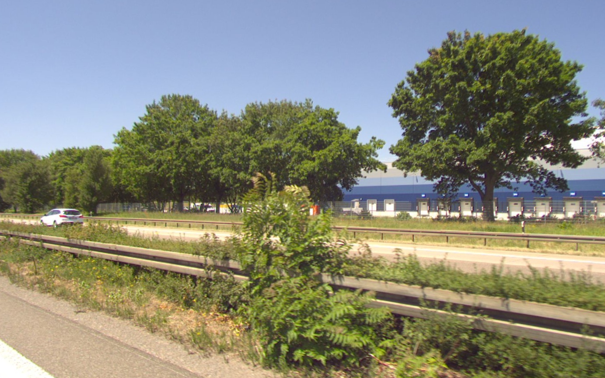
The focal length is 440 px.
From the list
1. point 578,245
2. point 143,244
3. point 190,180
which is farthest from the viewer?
point 190,180

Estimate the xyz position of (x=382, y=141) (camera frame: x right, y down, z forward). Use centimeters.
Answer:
(920, -532, 5010)

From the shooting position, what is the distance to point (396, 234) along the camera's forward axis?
92.8 ft

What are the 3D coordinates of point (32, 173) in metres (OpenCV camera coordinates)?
(-48.34, -2.68, 78.83)

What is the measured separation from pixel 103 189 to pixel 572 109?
57643 millimetres

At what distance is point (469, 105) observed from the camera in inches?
1434

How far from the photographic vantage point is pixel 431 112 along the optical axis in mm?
40973

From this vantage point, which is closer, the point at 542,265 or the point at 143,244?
the point at 542,265

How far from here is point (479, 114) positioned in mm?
37381

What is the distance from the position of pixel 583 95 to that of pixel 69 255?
36.2m

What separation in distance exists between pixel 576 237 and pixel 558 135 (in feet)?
69.0

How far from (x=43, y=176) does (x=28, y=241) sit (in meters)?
80.1

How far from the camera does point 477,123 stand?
37.7m

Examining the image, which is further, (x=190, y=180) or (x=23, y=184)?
(x=23, y=184)

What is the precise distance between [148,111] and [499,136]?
53410 millimetres

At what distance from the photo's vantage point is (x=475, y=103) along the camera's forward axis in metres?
36.7

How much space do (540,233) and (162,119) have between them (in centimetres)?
5644

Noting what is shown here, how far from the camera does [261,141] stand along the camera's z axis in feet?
184

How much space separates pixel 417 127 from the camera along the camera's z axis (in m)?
40.0

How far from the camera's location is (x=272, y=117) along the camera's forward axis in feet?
188

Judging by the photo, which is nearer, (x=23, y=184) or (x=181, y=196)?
(x=181, y=196)

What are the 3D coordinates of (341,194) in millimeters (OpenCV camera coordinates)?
(5521, 714, 60918)

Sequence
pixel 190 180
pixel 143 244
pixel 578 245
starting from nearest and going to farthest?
pixel 143 244, pixel 578 245, pixel 190 180
